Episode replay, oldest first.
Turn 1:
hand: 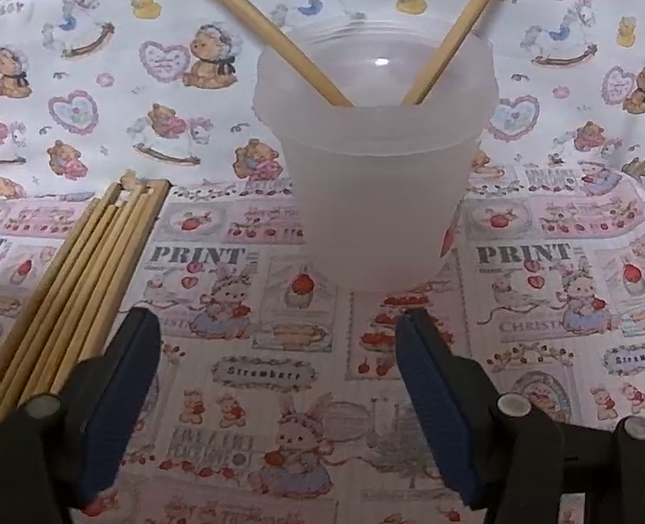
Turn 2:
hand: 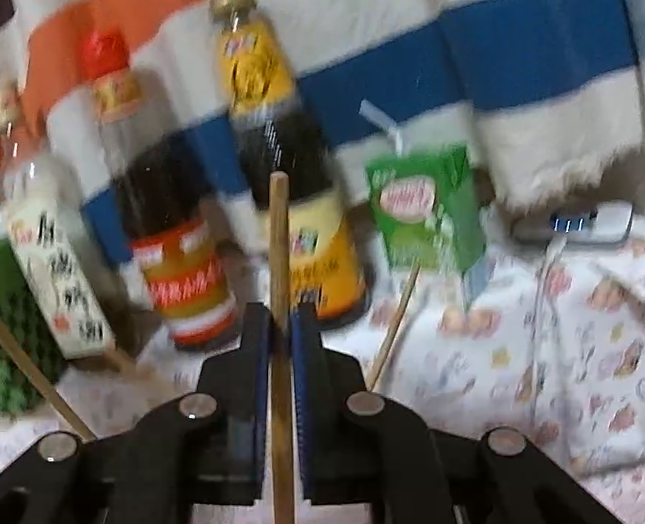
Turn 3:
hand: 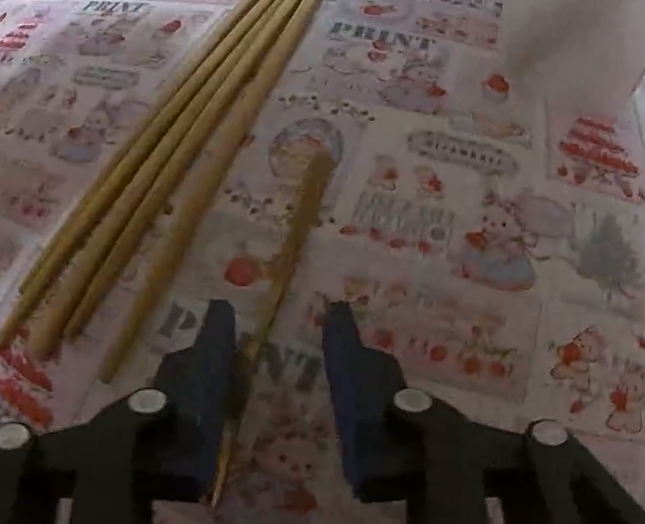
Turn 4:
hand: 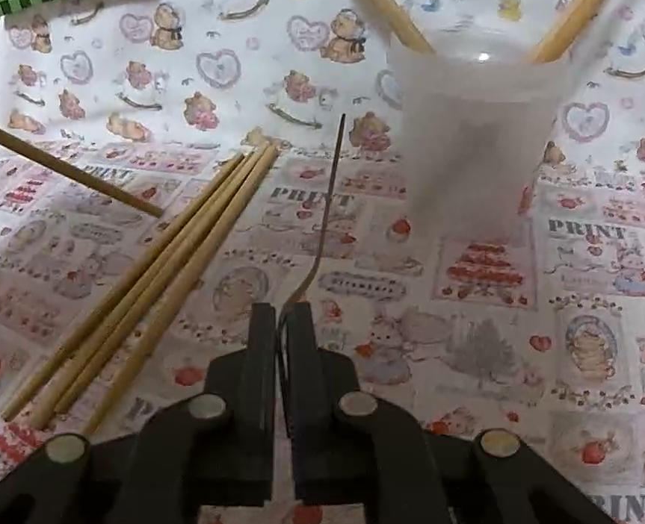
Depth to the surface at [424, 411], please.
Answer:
17.5 centimeters
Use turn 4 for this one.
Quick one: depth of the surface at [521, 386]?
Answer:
17.7 centimeters
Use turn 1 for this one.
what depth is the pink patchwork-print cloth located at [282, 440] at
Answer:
17.1 centimeters
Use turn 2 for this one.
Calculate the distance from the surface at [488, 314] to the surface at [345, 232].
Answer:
11.8 centimeters
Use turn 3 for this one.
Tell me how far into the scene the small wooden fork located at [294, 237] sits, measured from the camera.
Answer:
15.2 centimeters
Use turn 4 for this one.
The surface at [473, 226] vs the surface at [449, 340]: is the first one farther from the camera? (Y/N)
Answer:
Y
